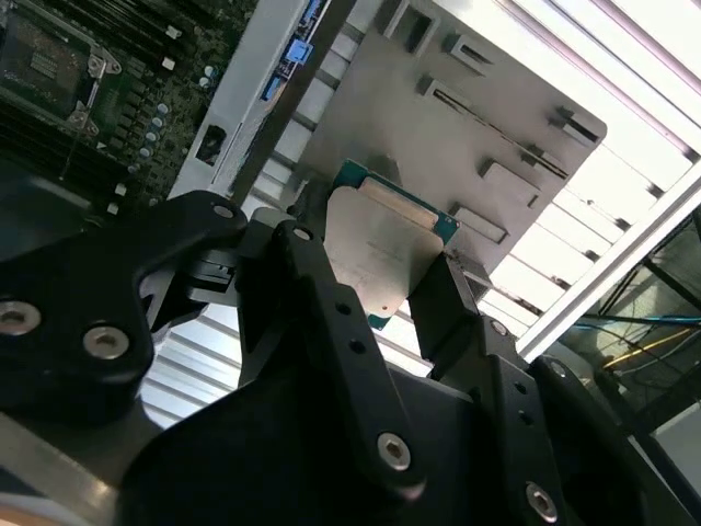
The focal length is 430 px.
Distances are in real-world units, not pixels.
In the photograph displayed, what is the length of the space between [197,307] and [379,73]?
298mm

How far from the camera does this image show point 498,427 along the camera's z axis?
0.079 metres

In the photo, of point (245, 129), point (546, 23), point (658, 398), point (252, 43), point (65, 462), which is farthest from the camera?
point (658, 398)

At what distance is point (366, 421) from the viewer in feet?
0.208

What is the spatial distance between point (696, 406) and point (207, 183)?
1.475 meters

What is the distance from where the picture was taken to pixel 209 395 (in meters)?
0.515

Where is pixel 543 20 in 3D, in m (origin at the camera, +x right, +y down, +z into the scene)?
(0.152, -0.187, 0.333)

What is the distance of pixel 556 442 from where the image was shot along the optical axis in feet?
0.333

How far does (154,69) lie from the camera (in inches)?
13.22

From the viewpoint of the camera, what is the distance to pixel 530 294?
0.449 m

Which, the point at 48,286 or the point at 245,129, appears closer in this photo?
the point at 48,286

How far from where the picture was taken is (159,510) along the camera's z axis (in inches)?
1.97

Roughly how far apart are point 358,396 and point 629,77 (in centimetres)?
40.4

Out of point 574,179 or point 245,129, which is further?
point 574,179

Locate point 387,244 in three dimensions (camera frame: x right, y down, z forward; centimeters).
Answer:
(1.3, -0.5, 14.5)

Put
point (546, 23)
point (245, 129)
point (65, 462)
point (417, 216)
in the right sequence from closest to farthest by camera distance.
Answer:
1. point (65, 462)
2. point (417, 216)
3. point (245, 129)
4. point (546, 23)

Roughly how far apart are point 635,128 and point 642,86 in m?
0.035

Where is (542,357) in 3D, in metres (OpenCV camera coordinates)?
(0.051, 0.026, 0.114)

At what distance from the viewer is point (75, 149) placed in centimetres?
36.4

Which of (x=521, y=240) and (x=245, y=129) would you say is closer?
(x=245, y=129)

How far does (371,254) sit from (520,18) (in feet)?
0.957

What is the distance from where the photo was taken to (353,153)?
0.376 m

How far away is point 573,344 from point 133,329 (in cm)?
163.2
